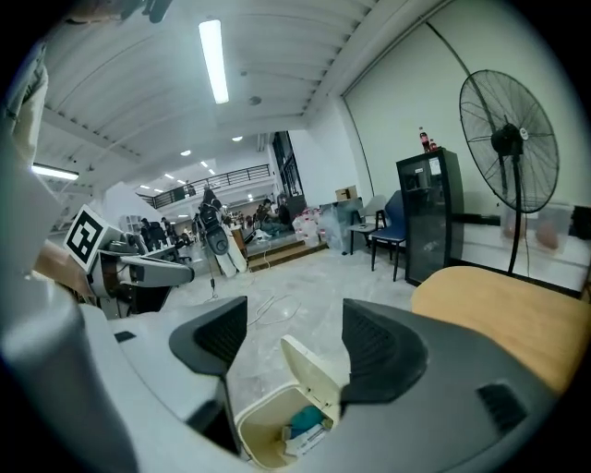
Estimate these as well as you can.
far object pixel (x=383, y=144) vs pixel (x=285, y=260):
Pixel (x=285, y=260)
pixel (x=193, y=141) distance from pixel (x=383, y=144):
10.9 feet
pixel (x=233, y=260) camera depth:
7.2 feet
front-most of pixel (x=193, y=141), pixel (x=276, y=349):
Pixel (x=276, y=349)
